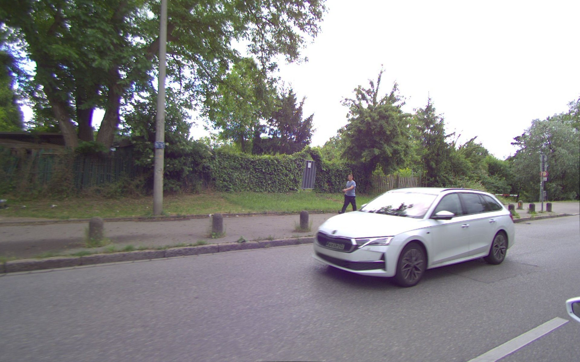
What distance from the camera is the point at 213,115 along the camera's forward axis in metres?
19.4

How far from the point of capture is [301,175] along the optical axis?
18292mm

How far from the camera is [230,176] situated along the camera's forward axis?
15.0 m

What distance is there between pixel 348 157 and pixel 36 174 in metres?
17.9

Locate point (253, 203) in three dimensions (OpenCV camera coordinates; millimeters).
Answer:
(-1633, 826, 12580)

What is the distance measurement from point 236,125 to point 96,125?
91.6 feet

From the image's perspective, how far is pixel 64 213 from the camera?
29.9ft

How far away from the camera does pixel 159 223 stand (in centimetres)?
857

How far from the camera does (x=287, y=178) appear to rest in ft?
56.2

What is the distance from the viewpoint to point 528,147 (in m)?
41.9

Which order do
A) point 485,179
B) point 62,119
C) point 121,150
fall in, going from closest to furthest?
point 62,119 → point 121,150 → point 485,179

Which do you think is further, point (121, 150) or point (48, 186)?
point (121, 150)

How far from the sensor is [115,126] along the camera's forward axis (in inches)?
407

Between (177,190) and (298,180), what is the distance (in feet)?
24.6

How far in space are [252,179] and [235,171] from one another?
117 cm

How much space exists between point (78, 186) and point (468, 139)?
36894 millimetres

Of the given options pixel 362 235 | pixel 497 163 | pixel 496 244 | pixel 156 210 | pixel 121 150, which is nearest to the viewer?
pixel 362 235

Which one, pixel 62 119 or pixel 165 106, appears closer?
pixel 62 119

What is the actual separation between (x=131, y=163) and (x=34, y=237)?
5.85 meters

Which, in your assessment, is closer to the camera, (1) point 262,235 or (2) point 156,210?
(1) point 262,235

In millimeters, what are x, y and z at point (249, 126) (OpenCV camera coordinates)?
(-5517, -7101, 38676)

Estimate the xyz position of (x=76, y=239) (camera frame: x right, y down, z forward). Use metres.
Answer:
(-4.56, 1.14, 6.30)

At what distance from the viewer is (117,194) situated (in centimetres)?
1137
